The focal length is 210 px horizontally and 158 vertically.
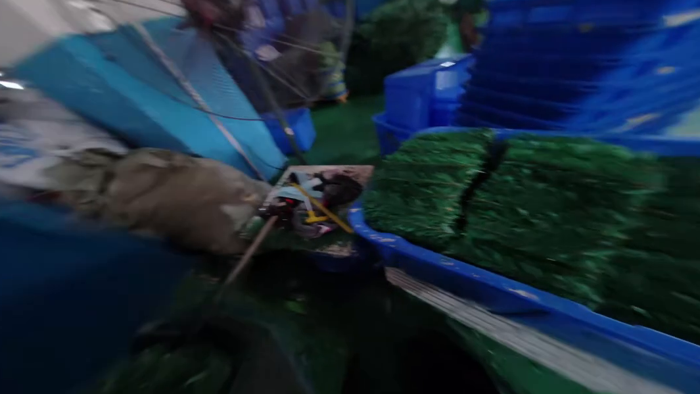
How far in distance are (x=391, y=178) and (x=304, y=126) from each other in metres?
1.686

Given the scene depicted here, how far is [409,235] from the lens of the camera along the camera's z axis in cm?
38.0

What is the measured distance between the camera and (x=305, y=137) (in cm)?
181.2

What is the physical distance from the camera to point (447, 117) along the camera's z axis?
1.429 m

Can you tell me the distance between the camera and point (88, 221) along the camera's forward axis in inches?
27.21

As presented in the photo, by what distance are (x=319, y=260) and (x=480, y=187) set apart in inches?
29.23

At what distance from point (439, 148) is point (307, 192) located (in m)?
0.505

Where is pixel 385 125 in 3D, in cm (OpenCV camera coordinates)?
(20.0, -55.6, 124.4)

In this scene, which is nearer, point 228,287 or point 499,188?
point 499,188

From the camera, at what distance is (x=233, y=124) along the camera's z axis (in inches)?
44.01

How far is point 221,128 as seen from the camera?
43.16 inches

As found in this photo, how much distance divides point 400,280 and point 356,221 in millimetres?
616

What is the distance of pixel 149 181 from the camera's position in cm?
76.4

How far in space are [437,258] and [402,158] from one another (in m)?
0.226

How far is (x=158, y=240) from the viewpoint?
780 millimetres

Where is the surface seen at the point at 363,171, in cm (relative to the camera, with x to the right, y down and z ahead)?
(4.7, -13.0, 79.5)

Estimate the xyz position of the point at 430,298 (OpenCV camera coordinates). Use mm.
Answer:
(304, 517, 850)

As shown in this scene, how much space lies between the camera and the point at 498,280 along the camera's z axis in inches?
12.01

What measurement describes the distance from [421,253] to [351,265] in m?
0.621
